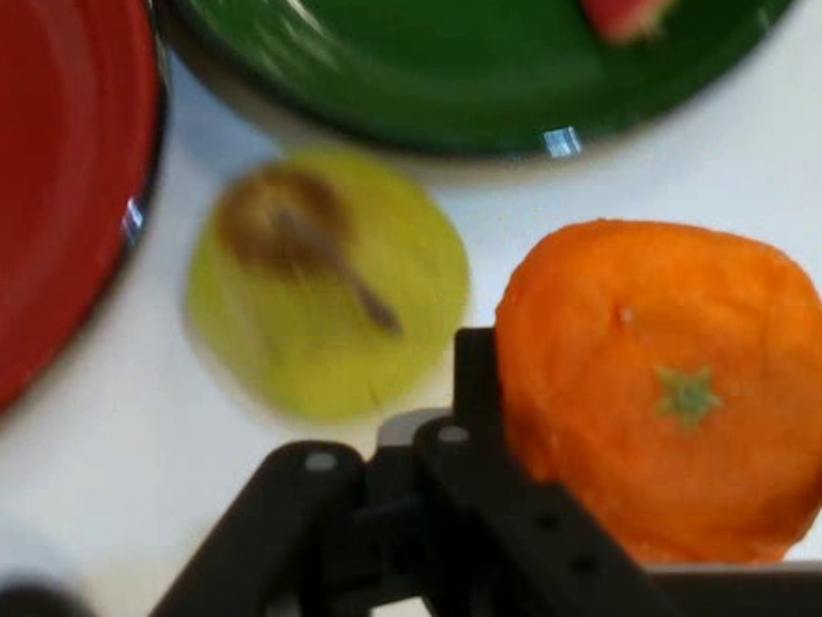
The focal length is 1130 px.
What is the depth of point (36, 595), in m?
0.306
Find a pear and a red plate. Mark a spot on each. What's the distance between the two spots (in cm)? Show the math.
Pear: at (327, 270), depth ~ 26.4 cm
Red plate: at (2, 92), depth ~ 35.0 cm
Difference across the image ~ 11.8 cm
Depth difference = 35.0 - 26.4 = 8.6 cm
Straight-line distance = sqrt(difference across the image**2 + depth difference**2) = sqrt(11.8**2 + 8.6**2) = 14.6 cm
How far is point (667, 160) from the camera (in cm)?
35.9
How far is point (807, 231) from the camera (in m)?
0.355
